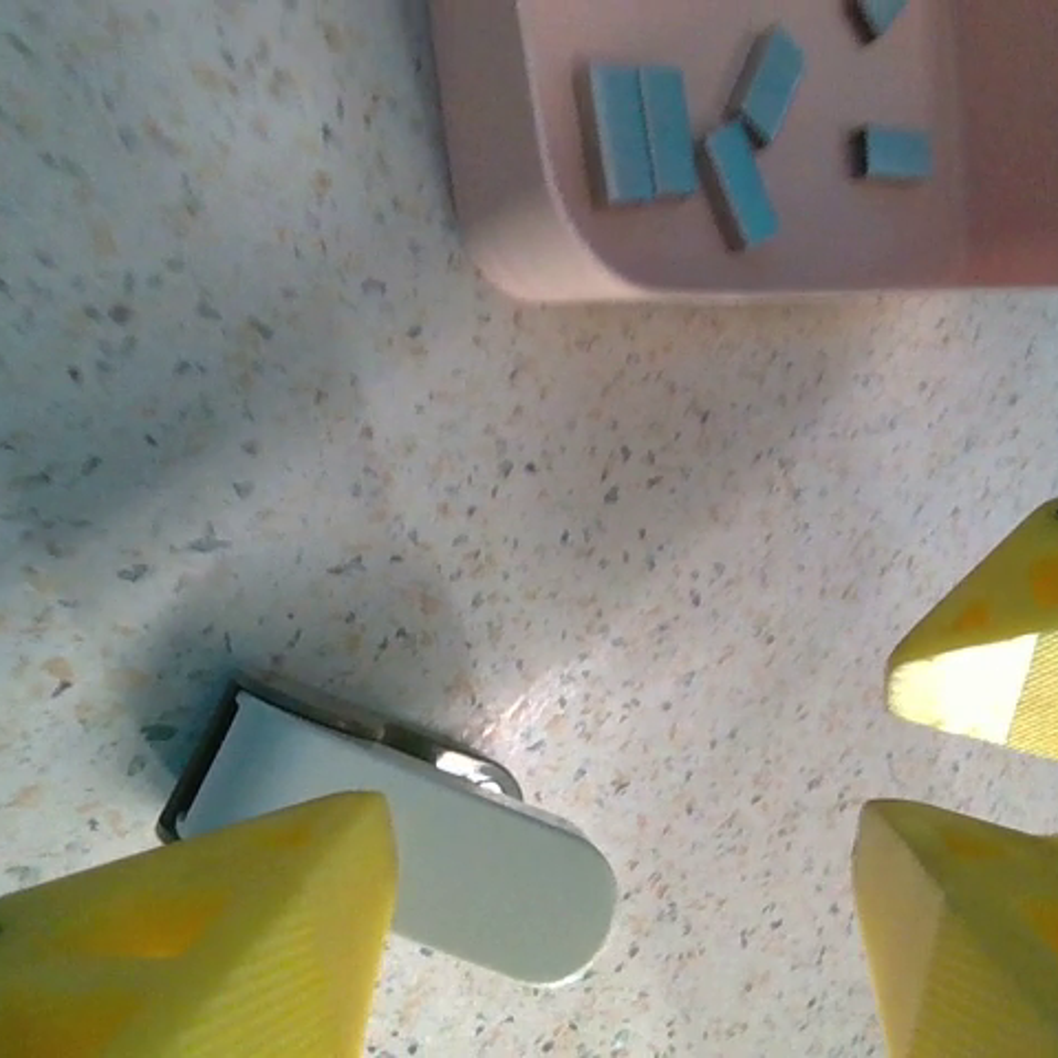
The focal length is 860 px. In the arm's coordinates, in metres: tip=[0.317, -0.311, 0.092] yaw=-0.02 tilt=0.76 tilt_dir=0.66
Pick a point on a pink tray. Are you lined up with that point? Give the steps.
Pink tray: at (1010, 82)
Where the gripper would land if lowered vertically: (392, 720)
Error right in the image ≈ 0.177 m
Error up in the image ≈ 0.157 m
Image right, in the arm's axes = (cos(yaw), sin(yaw)) = (cos(-0.02), sin(-0.02)) = (1.000, -0.020)
Image up, in the arm's axes = (-sin(yaw), cos(yaw)) = (0.020, 1.000)
Move = error right · image right + error up · image up = 0.177 · (1.000, -0.020) + 0.157 · (0.020, 1.000) = (0.180, 0.153) m
New position = tip + move = (0.317, -0.311) + (0.180, 0.153) = (0.497, -0.158) m
Length of the move = √(0.180² + 0.153²) = 0.236 m
Lined up (within 0.02 m)? 0.236 ≥ 0.02, so no
